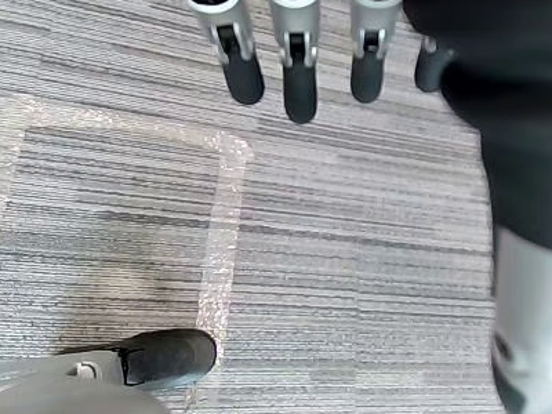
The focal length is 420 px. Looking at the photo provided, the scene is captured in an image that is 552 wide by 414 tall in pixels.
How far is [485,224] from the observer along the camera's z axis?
682 millimetres

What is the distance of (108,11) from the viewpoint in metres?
0.614

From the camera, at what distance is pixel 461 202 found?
680mm

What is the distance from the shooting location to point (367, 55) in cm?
16.1

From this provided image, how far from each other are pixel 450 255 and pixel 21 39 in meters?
0.689

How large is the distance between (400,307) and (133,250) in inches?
15.31

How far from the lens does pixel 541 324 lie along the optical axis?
0.224 feet

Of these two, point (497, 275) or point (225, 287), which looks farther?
point (225, 287)

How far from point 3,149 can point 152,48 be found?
228 millimetres

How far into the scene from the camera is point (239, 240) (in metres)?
0.599

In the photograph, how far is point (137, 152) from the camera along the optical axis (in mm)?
592

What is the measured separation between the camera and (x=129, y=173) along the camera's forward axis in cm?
58.6

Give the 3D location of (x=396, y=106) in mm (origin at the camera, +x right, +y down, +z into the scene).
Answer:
(207, -171, 685)

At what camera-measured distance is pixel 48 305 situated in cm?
55.0

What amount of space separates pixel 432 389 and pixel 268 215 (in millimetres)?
358

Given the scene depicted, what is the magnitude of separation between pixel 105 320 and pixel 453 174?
564mm

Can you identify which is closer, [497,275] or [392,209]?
[497,275]

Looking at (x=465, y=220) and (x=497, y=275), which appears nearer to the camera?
(x=497, y=275)

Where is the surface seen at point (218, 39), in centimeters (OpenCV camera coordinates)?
(-1.9, -5.6, 14.1)

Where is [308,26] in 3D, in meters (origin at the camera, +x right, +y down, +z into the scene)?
(0.012, -0.064, 0.144)

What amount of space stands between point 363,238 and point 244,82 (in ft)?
1.651
